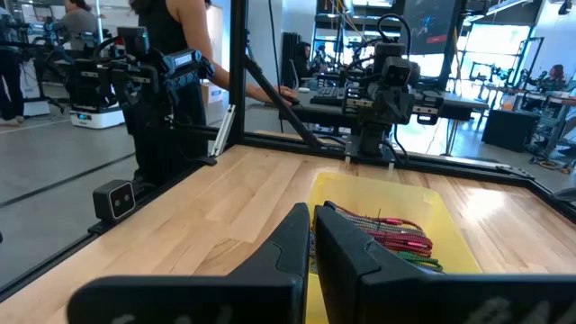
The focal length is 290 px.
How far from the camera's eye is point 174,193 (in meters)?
0.524

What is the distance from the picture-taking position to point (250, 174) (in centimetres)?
63.6

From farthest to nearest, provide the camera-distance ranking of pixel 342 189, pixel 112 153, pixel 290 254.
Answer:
1. pixel 112 153
2. pixel 342 189
3. pixel 290 254

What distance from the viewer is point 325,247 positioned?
85mm

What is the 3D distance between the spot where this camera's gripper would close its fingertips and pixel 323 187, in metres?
0.406

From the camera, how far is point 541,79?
171.49 inches

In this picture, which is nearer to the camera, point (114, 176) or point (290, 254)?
point (290, 254)

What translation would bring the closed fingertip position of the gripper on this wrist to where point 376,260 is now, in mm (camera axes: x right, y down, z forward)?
(9, 2, -45)

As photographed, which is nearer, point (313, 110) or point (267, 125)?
point (267, 125)

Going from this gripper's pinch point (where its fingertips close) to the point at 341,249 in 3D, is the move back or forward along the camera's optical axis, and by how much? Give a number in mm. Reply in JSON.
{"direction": "back", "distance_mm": 37}

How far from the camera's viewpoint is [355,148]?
30.82 inches

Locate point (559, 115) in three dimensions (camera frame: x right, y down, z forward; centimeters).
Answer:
(396.3, -73.6, 418.0)

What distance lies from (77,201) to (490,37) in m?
5.999

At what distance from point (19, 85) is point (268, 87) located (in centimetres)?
442.6

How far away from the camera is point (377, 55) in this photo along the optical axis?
23.71 inches

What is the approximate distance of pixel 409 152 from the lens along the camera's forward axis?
2.680 ft

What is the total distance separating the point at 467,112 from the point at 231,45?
0.830 m

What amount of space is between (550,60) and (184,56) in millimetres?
5650

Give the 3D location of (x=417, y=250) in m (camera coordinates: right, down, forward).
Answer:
(0.177, 0.114, 0.391)

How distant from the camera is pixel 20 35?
3.382 metres

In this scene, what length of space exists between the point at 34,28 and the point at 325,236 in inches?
181.55

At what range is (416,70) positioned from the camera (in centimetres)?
57.9

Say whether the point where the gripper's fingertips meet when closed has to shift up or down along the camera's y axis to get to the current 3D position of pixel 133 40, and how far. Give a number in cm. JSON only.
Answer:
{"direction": "up", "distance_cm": 31.9}

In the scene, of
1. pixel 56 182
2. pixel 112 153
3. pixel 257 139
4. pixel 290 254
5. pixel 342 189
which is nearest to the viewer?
pixel 290 254

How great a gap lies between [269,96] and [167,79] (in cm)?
27.9

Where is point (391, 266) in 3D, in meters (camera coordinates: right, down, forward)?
(0.022, 0.021, 0.061)

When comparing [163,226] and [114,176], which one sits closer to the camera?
[163,226]
